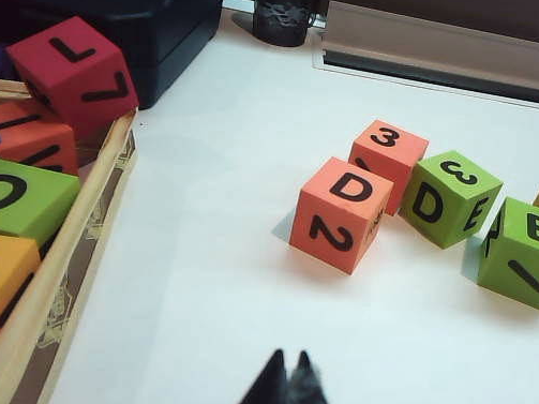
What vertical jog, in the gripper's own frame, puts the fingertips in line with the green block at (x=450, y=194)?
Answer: down: 10.7 centimeters
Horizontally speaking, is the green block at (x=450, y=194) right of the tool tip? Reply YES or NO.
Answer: YES
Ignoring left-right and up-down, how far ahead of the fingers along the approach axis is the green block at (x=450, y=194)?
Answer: about 24.2 centimeters
